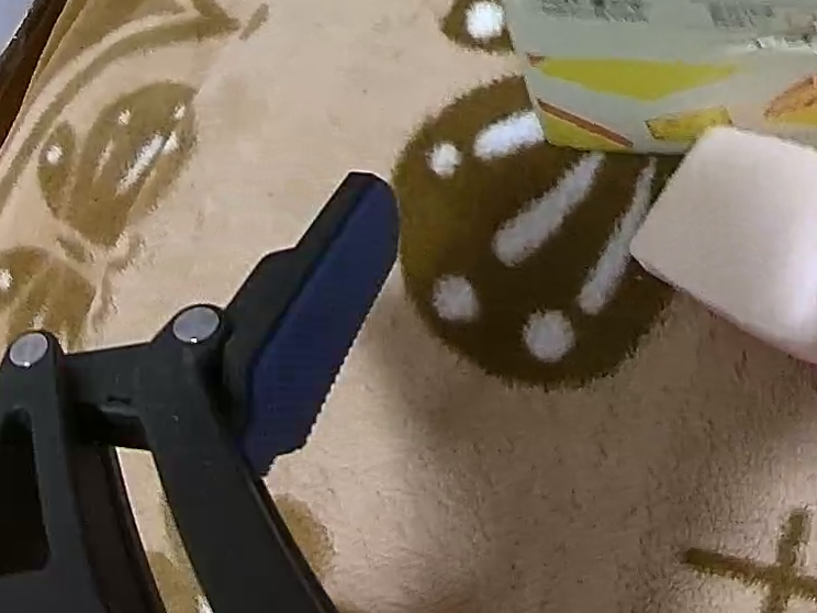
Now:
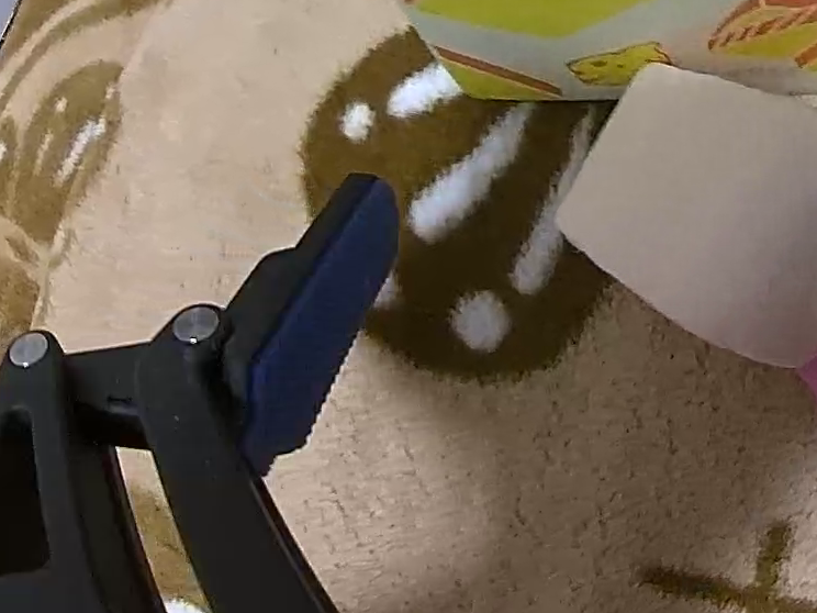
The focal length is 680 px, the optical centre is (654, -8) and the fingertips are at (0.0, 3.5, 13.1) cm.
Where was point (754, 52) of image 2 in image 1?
[799, 121]
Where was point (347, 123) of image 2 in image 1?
[435, 160]
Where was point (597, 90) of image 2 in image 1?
[663, 145]
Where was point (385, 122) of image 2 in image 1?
[471, 162]
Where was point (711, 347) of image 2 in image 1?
[749, 359]
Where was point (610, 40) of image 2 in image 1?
[687, 104]
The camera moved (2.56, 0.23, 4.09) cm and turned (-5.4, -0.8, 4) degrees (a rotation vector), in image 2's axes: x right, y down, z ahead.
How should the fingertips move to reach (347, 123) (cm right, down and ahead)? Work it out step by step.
Match in image 1: (435, 160)
Lens distortion: too large to triangulate
Depth by eye ≈ 20.3 cm
Right of the camera ≈ -10.0 cm
Down from the camera ≈ 4.3 cm
From the fingertips = (right, down, depth) - fingertips = (-10.0, 4.3, 20.3) - (0.0, 3.5, 13.1) = (-10.0, 0.8, 7.2) cm
Would the fingertips close on that exact spot? no
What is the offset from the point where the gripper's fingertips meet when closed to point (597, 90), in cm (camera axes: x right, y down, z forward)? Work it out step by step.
Match in image 1: (663, 145)
Lens distortion: small
Corrected for the turn = (663, 145) rotated by (5.4, 0.8, -4) degrees = (681, 78)
Parallax in x = 681 - 597 = 84 px
Pixels from centre = 681 - 654 = 27 px
Depth = (focal length * move right - pixels from centre * move ahead) / parallax = (680 * 2.56 - 27 * 4.09) / 84 = (1740.8 - 110.43) / 84 = 1630.37 / 84 = 19.4 cm
Right of the camera = (x - centre x) * depth / focal length = (597 - 654) * 19.4 / 680 = -1.6 cm
Down from the camera = (y - centre y) * depth / focal length = (90 - (-8)) * 19.4 / 680 = 2.8 cm
From the fingertips = (right, down, depth) - fingertips = (-1.6, 2.8, 19.4) - (0.0, 3.5, 13.1) = (-1.6, -0.7, 6.3) cm
Would the fingertips close on that exact spot? no
